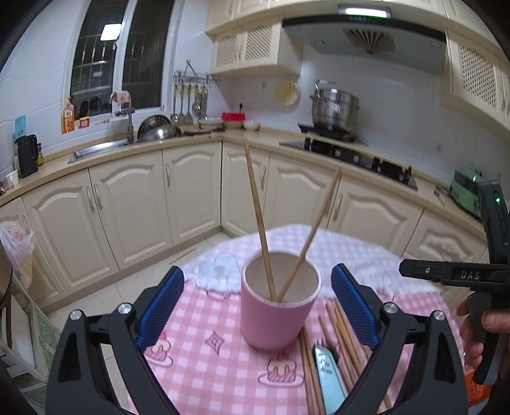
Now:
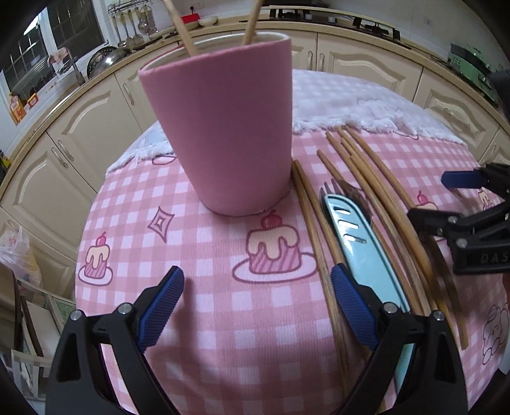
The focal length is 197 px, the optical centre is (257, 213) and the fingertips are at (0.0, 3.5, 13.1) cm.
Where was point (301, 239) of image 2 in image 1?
[297, 367]
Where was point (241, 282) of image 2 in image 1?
[261, 384]
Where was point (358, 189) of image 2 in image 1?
[335, 343]
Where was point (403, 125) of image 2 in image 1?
[383, 291]
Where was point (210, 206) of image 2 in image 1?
[249, 342]
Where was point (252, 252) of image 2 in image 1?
[270, 370]
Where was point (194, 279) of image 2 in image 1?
[234, 378]
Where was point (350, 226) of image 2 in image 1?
[325, 364]
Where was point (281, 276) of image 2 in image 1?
[284, 383]
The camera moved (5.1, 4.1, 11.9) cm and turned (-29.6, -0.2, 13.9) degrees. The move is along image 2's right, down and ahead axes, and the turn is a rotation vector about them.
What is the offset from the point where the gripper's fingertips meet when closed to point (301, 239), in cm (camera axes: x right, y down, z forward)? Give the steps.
In image 1: (297, 367)
Lens distortion: too large to triangulate
Depth ≈ 12.9 cm
Right of the camera = (x - centre x) * depth / focal length = (301 - 257) * 12.9 / 197 = 2.9 cm
Down from the camera = (y - centre y) * depth / focal length = (239 - 213) * 12.9 / 197 = 1.7 cm
Offset = (right, down, depth) - fingertips = (2.9, 1.7, 12.9) - (0.0, 3.5, 13.1) = (2.9, -1.8, -0.2) cm
Between the fingers? maybe
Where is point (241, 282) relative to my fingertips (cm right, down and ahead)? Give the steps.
In image 1: (261, 384)
Lens distortion: too large to triangulate
Depth ≈ 11.7 cm
Right of the camera ≈ -1.0 cm
Down from the camera ≈ 4.3 cm
Offset = (right, down, depth) - fingertips = (-1.0, 4.3, 11.7) - (0.0, 3.5, 13.1) = (-1.0, 0.8, -1.4) cm
Between the fingers? yes
